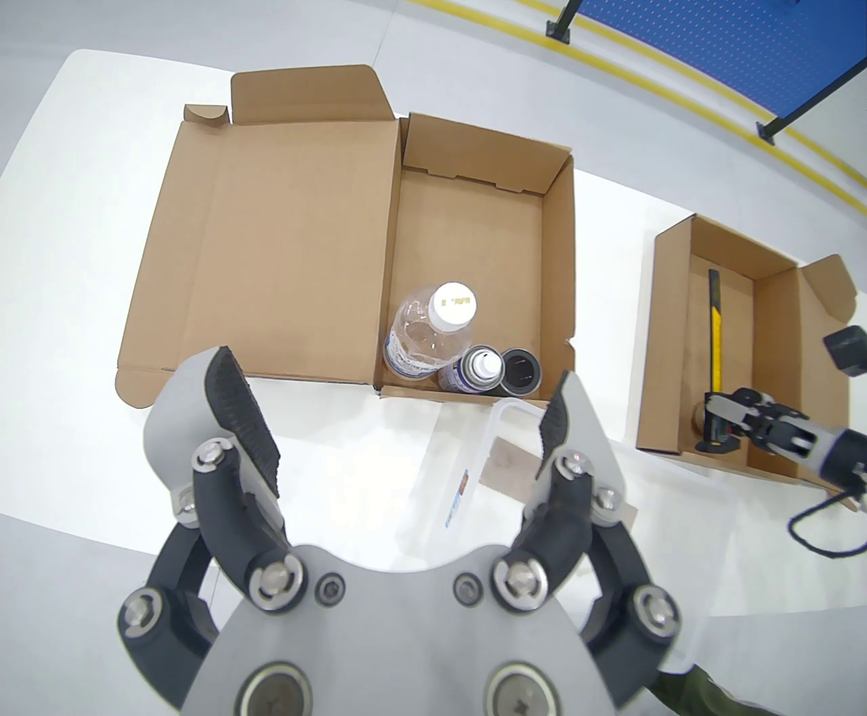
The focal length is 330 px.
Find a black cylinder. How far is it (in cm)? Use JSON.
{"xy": [521, 373], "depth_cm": 34.1}
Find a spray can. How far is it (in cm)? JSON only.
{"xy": [474, 370], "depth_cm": 29.5}
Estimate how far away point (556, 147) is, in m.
0.382
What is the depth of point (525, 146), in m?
0.375
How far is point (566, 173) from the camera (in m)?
0.394
